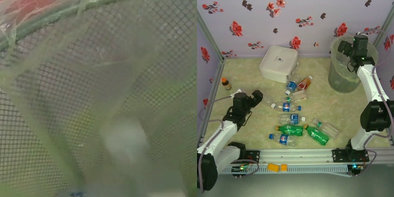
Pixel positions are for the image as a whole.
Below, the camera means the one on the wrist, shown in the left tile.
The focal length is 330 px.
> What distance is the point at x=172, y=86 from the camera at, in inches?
8.8
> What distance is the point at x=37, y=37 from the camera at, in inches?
6.8
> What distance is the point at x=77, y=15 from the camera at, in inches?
6.9
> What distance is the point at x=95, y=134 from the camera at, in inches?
10.1
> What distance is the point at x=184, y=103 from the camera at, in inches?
9.3
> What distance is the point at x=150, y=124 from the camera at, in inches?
10.2
